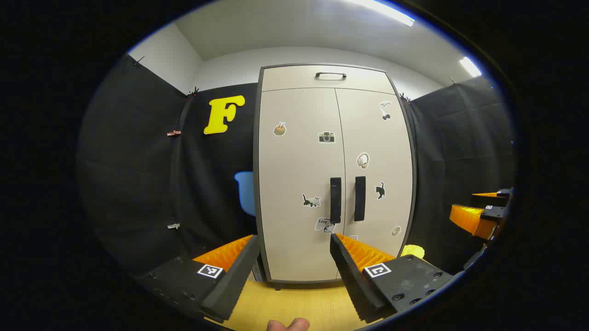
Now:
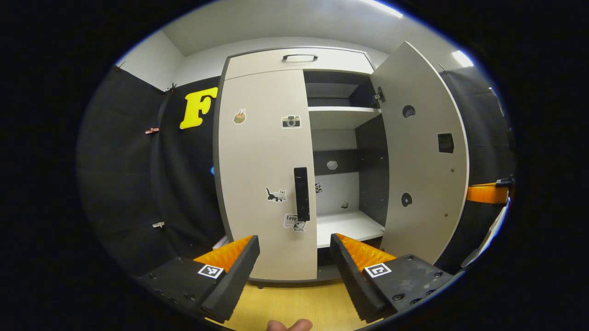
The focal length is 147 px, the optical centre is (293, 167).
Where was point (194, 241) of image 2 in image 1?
[209, 244]
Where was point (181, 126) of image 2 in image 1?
[205, 131]
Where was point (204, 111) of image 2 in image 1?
[229, 118]
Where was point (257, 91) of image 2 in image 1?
[295, 106]
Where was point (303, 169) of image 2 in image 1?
[338, 179]
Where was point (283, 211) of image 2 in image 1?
[316, 215]
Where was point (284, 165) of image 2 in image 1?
[320, 175]
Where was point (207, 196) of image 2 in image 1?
[228, 200]
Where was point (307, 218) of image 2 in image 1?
[338, 221]
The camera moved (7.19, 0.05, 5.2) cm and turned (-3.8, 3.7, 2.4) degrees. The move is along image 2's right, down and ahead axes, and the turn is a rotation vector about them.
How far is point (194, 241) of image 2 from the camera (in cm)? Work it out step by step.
Same point in image 1: (209, 244)
Lens distortion: too large to triangulate
Depth ≈ 73.1 cm
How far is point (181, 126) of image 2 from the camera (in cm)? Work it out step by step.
Same point in image 1: (205, 131)
Lens distortion: too large to triangulate
Depth ≈ 70.1 cm
